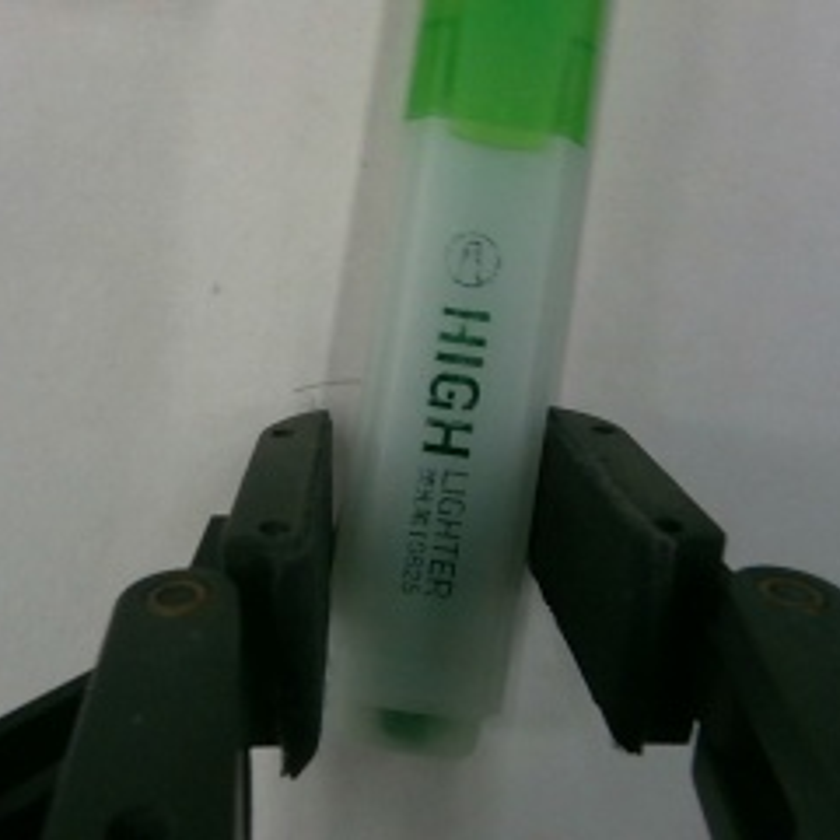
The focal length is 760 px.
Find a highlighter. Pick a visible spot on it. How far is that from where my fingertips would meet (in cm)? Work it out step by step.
Where the fingertips would meet: pixel (439, 471), depth ≈ 11.4 cm
Highlighter: pixel (481, 278), depth ≈ 9.6 cm
Ahead = object depth - fingertip depth = 9.6 - 11.4 = -1.8 cm
Right of the fingertips ≈ 0.4 cm
Down from the fingertips ≈ -2.6 cm
Total distance = √(ahead² + right² + down²) = √((-1.8)² + 0.4² + (-2.6)²) = 3.2 cm
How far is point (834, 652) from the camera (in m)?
0.057
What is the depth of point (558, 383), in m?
0.106
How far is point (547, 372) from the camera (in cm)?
9.5
